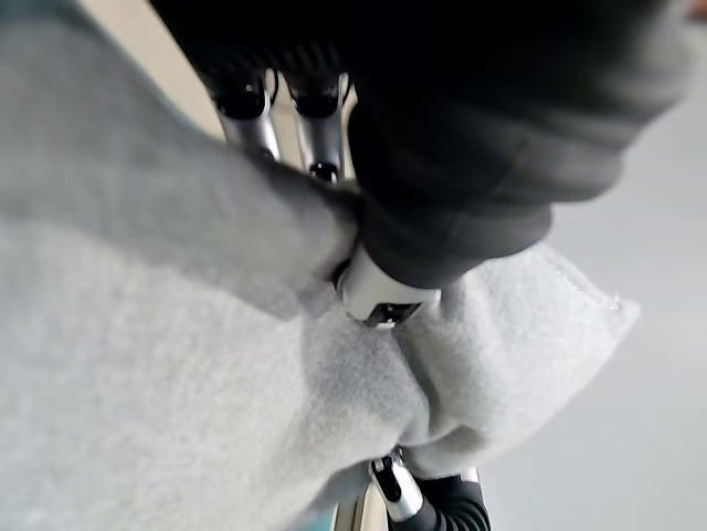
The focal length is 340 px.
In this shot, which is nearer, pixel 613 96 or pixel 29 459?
pixel 613 96

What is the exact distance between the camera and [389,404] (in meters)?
0.115

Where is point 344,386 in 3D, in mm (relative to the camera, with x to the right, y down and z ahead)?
(-5, 32, 111)

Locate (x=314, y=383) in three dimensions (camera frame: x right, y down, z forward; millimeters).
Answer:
(-15, 31, 108)

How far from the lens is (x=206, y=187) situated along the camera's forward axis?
0.068 meters

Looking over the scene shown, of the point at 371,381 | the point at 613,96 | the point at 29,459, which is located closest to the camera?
the point at 613,96

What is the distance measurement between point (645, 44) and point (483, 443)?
0.128 metres

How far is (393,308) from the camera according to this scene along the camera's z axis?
0.096 meters

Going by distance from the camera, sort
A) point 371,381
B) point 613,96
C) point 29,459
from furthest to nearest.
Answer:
point 371,381, point 29,459, point 613,96

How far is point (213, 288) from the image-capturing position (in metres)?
0.081

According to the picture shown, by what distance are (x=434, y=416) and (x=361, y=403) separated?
0.114 feet

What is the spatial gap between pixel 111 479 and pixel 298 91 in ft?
0.404

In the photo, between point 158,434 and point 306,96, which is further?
point 306,96

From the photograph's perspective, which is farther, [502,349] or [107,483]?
[502,349]

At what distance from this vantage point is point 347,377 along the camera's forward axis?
11.0cm

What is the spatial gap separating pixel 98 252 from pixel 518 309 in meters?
0.114

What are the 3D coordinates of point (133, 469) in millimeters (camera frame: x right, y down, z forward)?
(-54, 44, 82)

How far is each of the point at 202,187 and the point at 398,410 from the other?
9.0cm

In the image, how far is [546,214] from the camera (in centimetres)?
6.4

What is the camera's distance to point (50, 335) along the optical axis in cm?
6.3

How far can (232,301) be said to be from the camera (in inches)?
3.35

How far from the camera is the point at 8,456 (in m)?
0.063

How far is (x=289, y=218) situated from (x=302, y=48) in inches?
1.30
